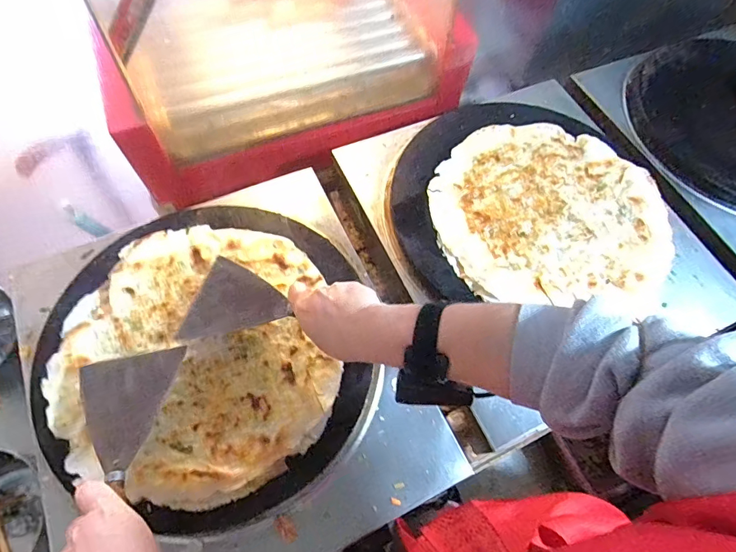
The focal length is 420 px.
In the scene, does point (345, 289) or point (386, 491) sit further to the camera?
point (386, 491)

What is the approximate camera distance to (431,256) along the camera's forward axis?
566 millimetres

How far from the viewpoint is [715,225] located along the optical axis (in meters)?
0.628

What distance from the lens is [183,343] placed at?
490mm

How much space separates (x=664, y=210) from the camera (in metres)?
0.599

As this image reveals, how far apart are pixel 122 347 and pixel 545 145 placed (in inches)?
25.40

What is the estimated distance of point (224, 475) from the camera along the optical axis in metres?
0.432

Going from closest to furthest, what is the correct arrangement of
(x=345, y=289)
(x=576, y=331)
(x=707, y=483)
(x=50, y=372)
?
(x=707, y=483)
(x=576, y=331)
(x=345, y=289)
(x=50, y=372)

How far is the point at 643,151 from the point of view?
679 millimetres

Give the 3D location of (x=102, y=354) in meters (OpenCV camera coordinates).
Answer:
(-0.306, 0.090, 0.480)

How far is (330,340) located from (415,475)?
0.215 meters

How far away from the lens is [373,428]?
0.505 m

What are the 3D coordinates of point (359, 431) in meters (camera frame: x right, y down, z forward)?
(-0.010, 0.188, 0.503)

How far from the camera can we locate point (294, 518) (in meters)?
0.459

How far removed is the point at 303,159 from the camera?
0.744 metres

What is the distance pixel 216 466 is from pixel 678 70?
0.957m

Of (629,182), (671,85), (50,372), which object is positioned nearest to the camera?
(50,372)

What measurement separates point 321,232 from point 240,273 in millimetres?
150

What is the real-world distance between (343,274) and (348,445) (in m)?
0.211

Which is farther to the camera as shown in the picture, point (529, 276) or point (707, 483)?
point (529, 276)

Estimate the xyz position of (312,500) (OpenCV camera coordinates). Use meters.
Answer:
(-0.063, 0.253, 0.469)

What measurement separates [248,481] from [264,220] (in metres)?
0.330

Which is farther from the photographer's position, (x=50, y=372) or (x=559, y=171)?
(x=559, y=171)
